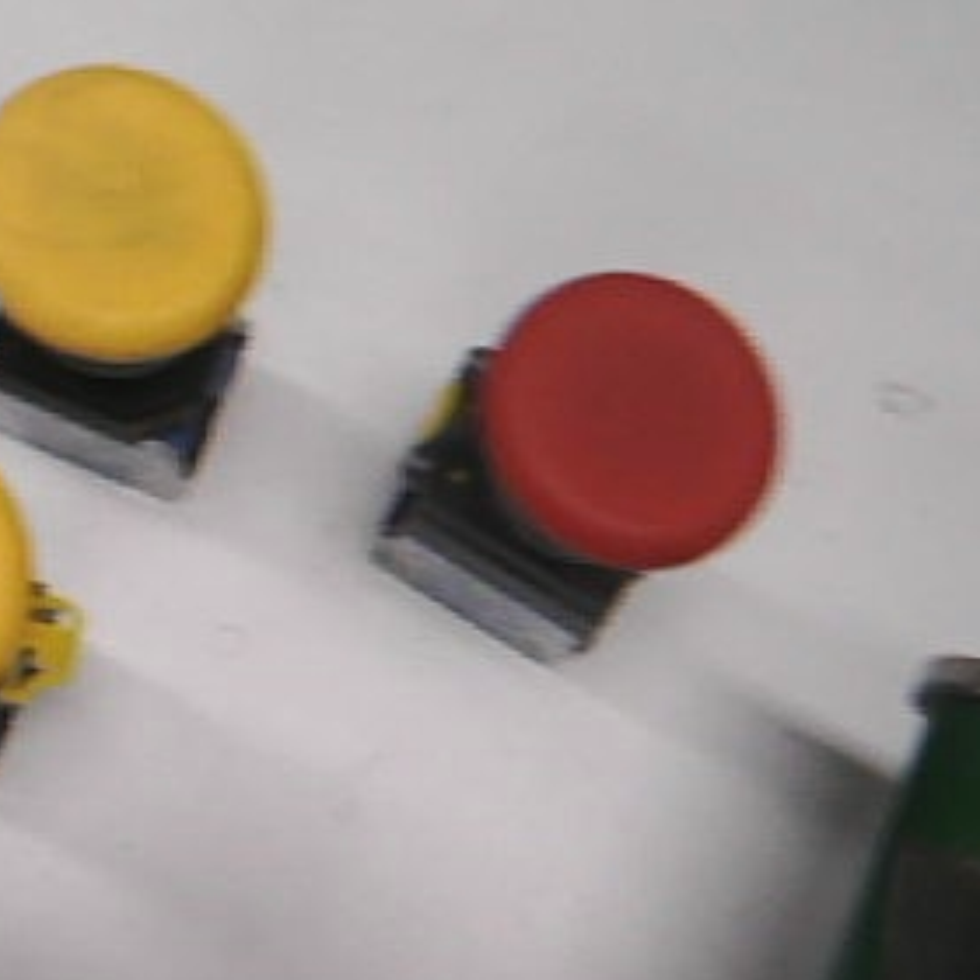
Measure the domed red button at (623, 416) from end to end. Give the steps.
Real span ~ 3.7 cm
Edges: (512, 333), (750, 511)
Span in pixels = sqrt((750 - 512)**2 + (511 - 333)**2) = 297 px
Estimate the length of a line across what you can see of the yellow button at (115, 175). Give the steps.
Real span ~ 3.8 cm
Edges: (115, 68), (115, 362)
Span in pixels = 362 - 68 = 294 px
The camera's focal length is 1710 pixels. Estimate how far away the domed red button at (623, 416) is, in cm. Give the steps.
Distance = focal length * real span / span in pixels = 1710 * 3.7 / 297 = 21.3 cm
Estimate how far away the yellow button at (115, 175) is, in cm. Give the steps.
Distance = focal length * real span / span in pixels = 1710 * 3.8 / 294 = 22.1 cm
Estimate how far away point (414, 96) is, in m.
0.304
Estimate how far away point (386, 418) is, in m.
0.291
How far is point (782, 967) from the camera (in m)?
0.279
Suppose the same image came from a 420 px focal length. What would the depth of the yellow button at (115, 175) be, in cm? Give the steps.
Distance = focal length * real span / span in pixels = 420 * 3.8 / 294 = 5.4 cm
